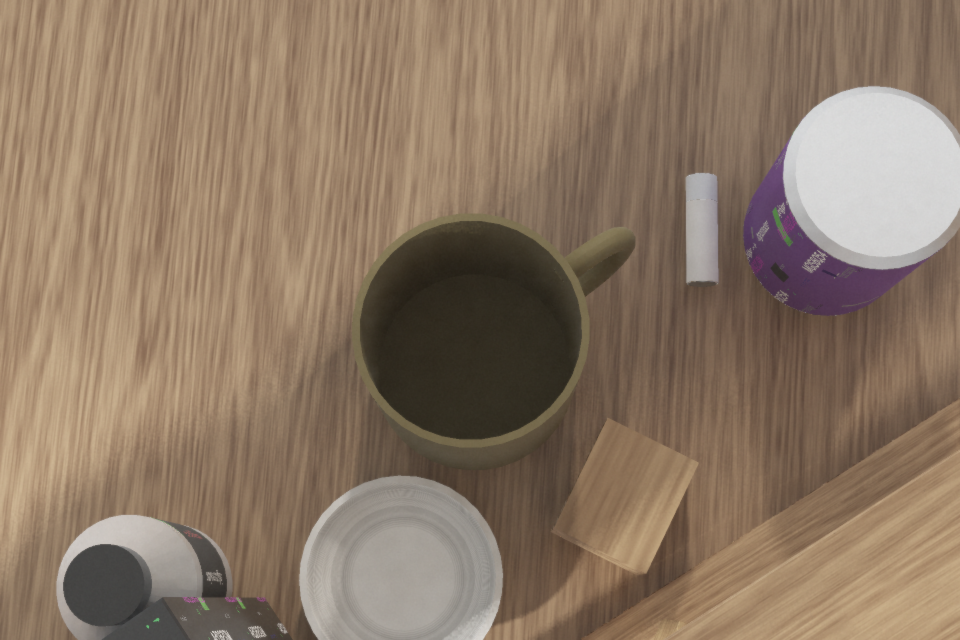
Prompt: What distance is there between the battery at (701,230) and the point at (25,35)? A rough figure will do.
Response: 33 cm

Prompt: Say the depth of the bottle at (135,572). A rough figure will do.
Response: 58 cm

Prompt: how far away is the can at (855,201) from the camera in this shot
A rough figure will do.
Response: 61 cm

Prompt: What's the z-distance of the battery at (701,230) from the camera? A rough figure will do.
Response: 70 cm

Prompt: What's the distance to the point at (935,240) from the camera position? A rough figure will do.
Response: 60 cm

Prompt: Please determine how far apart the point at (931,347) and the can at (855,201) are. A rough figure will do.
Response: 13 cm

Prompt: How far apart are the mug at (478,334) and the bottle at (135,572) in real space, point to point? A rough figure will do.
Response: 20 cm

